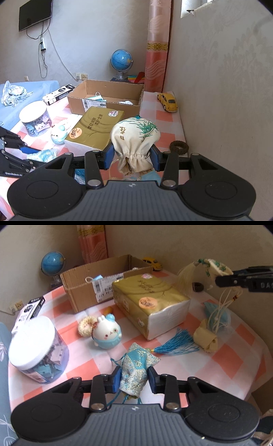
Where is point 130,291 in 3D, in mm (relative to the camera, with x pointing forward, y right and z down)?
(212, -9, -85)

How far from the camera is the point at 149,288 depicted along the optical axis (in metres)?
0.218

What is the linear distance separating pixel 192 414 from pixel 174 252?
46.9 centimetres

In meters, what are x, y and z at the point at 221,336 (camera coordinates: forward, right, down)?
(0.219, 0.180, -0.007)

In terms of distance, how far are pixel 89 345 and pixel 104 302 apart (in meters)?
0.128

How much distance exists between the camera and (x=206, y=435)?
36 mm

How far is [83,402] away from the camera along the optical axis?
155 mm

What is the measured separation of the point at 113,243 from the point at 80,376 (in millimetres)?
800

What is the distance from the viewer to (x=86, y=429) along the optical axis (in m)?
0.043

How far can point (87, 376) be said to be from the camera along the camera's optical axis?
18.1 centimetres

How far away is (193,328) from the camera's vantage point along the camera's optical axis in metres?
0.236

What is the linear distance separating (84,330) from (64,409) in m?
0.186

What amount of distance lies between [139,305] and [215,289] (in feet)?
0.907

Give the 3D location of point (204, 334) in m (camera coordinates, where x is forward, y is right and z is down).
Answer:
(0.192, 0.118, -0.008)

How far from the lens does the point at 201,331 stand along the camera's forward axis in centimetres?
19.7

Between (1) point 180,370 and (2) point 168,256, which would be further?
(2) point 168,256

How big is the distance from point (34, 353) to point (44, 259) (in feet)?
3.268

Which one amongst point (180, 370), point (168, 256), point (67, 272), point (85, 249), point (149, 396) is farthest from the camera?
point (85, 249)

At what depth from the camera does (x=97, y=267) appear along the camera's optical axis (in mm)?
334

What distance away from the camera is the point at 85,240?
1.931ft

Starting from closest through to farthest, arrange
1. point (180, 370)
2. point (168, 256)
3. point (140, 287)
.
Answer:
point (180, 370)
point (140, 287)
point (168, 256)

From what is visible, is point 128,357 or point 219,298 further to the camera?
point 219,298

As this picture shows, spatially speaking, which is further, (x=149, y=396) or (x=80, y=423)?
(x=149, y=396)
